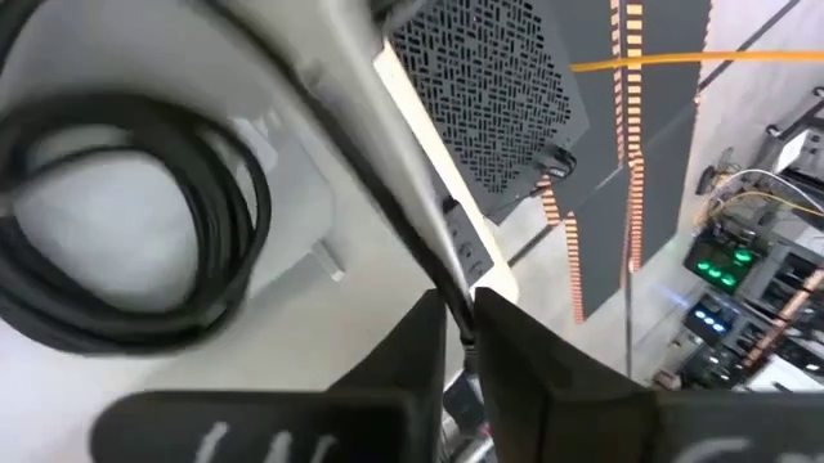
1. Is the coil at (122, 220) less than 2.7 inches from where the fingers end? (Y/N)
N
